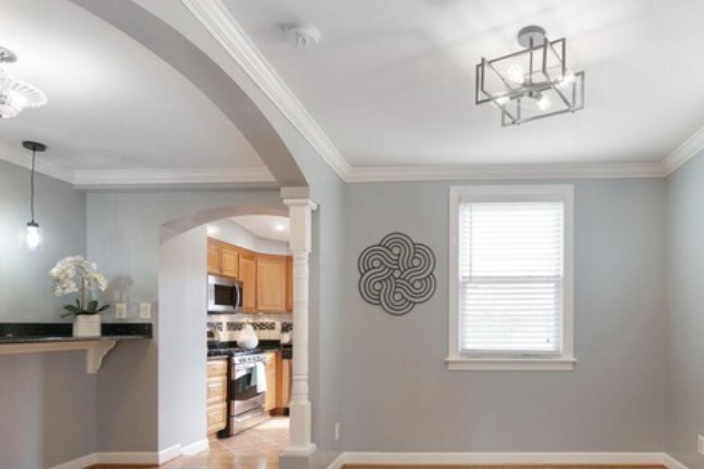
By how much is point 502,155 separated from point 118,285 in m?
3.37

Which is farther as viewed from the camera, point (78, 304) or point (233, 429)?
point (233, 429)

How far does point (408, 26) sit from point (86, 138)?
2.71 meters

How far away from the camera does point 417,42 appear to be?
2953mm

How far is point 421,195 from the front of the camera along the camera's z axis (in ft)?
17.9

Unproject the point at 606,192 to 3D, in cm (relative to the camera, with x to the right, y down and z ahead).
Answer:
(210, -35, 528)

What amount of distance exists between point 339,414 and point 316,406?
2.33ft

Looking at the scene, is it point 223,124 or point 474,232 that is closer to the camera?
point 223,124

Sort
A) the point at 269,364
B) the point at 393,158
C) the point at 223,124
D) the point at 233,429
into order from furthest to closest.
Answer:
the point at 269,364 → the point at 233,429 → the point at 393,158 → the point at 223,124

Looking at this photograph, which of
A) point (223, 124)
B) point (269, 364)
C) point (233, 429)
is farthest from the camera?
point (269, 364)

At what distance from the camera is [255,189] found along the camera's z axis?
549 cm

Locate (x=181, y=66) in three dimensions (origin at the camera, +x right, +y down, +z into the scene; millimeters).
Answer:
(-708, -698, 2721)

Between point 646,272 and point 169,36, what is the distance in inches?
168

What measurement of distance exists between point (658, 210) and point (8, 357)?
5.10 metres

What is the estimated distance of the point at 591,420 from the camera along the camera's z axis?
16.9ft

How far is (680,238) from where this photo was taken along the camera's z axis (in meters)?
4.82

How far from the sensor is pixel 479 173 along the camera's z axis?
212 inches

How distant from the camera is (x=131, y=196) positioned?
5.59 m

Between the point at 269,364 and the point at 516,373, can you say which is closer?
the point at 516,373

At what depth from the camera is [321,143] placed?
451cm

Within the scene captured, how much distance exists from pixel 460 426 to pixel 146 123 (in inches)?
132

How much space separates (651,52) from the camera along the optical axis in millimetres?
3072

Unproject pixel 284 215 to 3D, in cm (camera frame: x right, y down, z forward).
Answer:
(-58, -16, 561)
